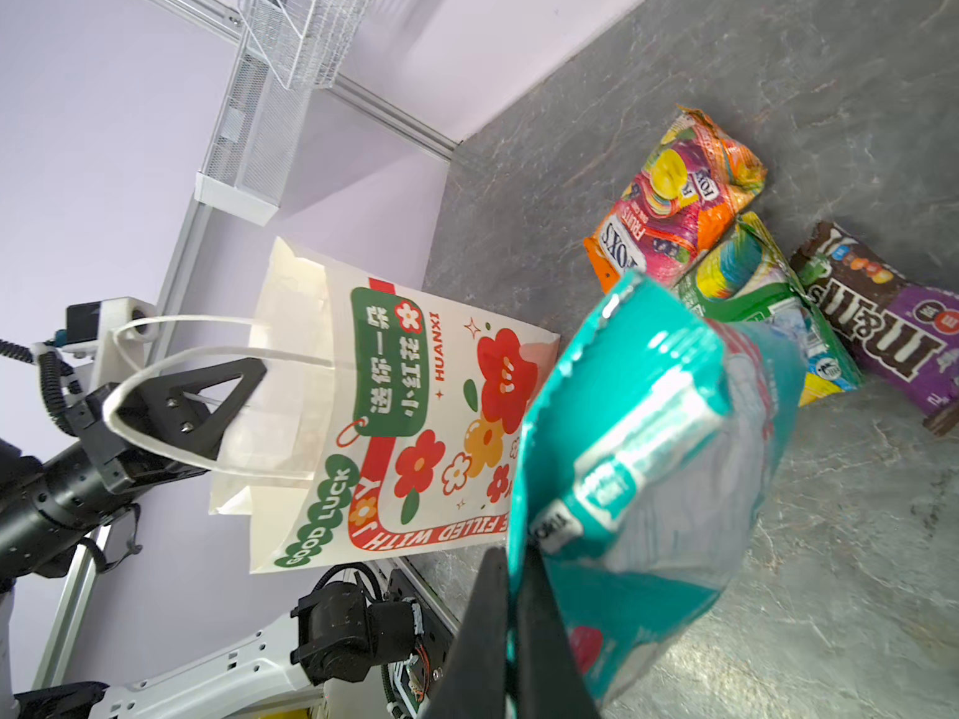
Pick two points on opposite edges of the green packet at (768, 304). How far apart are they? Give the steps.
Real span ≈ 12.3 cm
Edge pixels: (711, 250), (856, 388)
Span in the image = √((856 − 711)² + (388 − 250)²) = 200 px
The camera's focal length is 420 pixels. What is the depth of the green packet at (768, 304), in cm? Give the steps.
Distance = focal length × real span ÷ span in the image = 420 × 12.3 ÷ 200 = 25.8 cm
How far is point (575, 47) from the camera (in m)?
0.585
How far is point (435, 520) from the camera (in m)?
0.326
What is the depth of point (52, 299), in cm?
59.0
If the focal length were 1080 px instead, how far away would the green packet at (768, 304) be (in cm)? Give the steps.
Distance = focal length × real span ÷ span in the image = 1080 × 12.3 ÷ 200 = 66.4 cm
